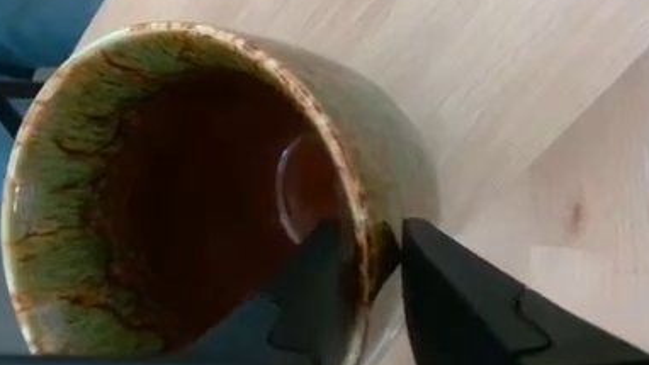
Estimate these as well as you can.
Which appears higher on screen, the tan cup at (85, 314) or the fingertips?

the fingertips

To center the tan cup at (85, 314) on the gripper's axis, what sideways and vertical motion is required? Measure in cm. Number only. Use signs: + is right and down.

-7.3, 3.8

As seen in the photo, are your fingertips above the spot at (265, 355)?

yes

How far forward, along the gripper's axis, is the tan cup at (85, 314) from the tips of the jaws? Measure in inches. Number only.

1.0

